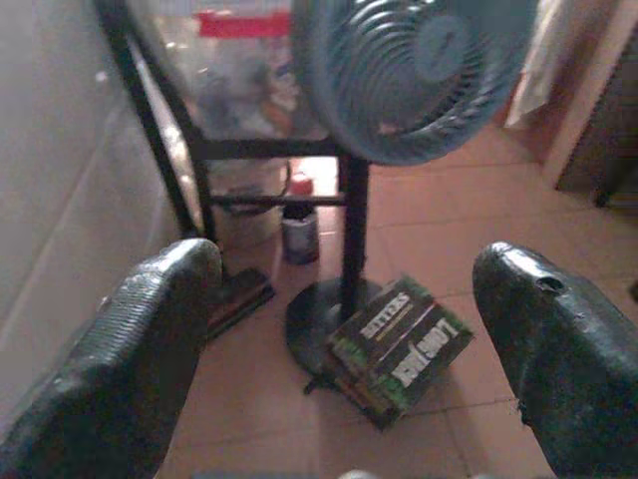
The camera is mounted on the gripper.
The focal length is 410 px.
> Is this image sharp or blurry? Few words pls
Blurry and grainy
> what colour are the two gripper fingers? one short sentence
The gripper fingers are black.
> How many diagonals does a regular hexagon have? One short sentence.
A regular hexagon has nine diagonals.
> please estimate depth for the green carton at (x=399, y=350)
It's roughly 74.7 centimeters from the lens.
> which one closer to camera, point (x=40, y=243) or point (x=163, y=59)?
That's point (x=40, y=243).
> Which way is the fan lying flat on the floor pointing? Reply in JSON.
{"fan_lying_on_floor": false, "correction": "the fan head is up on a pole with a round base, not lying on the floor"}
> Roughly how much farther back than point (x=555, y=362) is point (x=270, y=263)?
Looks like 98.9 centimeters.
